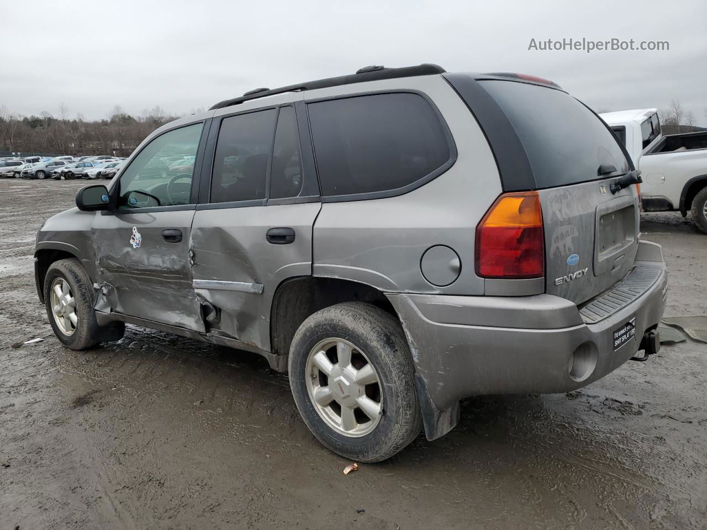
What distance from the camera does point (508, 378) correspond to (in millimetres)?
2316

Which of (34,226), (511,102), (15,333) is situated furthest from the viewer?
(34,226)

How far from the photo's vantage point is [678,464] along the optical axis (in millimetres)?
2717

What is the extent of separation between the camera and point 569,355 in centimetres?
224

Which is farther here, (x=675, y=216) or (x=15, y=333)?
(x=675, y=216)

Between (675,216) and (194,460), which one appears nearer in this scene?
(194,460)

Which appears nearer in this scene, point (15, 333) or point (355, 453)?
point (355, 453)

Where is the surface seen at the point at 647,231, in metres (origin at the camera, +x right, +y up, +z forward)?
(5.17, 0.59, 9.80)

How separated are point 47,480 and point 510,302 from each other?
8.00 ft

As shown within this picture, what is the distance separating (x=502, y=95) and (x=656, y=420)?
80.3 inches

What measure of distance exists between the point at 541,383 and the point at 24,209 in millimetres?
20486

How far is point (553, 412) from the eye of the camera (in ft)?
10.9

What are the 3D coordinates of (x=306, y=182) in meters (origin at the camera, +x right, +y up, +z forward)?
(-0.24, 0.43, 2.92)

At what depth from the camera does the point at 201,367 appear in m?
4.24

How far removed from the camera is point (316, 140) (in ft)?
9.64

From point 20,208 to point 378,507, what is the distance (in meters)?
20.6

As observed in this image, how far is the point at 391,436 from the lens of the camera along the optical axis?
263cm

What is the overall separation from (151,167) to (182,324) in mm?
1156

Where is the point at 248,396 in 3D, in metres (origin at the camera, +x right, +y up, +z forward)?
(-0.70, -0.87, 3.70)

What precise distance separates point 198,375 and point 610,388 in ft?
9.32

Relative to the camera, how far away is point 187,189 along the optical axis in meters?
3.54

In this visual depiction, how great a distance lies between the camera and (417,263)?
243cm

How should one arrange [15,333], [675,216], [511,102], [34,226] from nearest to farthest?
[511,102] → [15,333] → [675,216] → [34,226]
